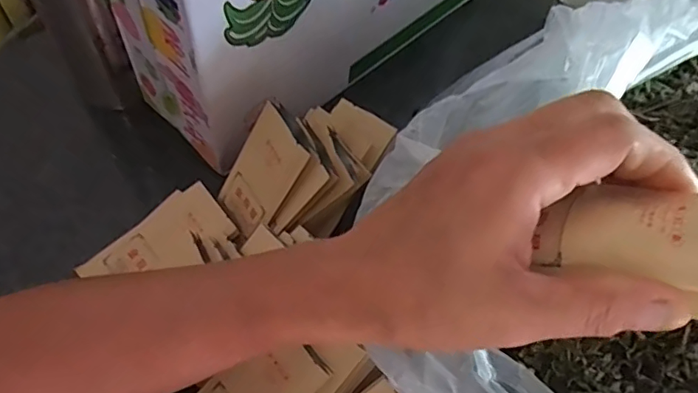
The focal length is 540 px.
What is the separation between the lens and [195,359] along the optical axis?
0.234 meters

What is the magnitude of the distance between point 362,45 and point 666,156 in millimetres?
303

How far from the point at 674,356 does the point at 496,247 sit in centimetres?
12.6

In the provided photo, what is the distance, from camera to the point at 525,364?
24.3 centimetres

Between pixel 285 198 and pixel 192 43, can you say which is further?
pixel 285 198

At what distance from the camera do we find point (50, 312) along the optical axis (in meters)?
0.251

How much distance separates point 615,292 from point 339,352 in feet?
0.556

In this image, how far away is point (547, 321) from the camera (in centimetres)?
18.4

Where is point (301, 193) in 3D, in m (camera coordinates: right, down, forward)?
(-0.032, -0.001, 0.349)

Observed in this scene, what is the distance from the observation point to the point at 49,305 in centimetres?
25.4

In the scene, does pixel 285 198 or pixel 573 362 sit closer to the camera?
pixel 573 362

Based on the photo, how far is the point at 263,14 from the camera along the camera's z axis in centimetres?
33.6

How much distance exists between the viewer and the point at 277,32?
1.183ft

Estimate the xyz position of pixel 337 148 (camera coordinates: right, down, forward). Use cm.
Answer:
(-0.9, -3.0, 36.2)

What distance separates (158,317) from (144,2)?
19.4 cm

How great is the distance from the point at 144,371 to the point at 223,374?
0.099 meters

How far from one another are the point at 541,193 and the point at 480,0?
0.438 meters

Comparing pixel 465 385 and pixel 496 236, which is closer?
pixel 496 236

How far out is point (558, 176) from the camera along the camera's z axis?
185 millimetres

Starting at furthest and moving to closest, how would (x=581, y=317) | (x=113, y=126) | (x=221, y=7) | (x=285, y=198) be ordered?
(x=113, y=126)
(x=285, y=198)
(x=221, y=7)
(x=581, y=317)

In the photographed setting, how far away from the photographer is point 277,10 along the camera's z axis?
13.56 inches

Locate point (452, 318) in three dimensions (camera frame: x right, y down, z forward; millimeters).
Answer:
(37, 44, 190)

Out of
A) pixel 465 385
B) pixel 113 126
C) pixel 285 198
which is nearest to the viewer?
pixel 465 385
